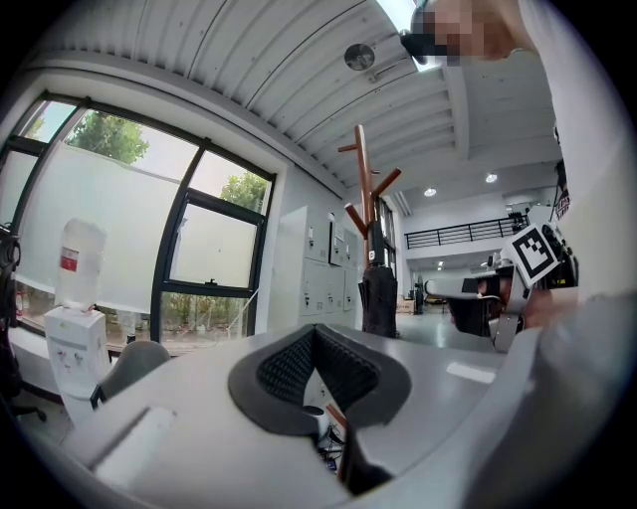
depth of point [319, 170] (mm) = 2083
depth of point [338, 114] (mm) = 1307
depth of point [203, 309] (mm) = 1217
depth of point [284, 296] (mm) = 1211
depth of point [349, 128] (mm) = 1486
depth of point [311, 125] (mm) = 1464
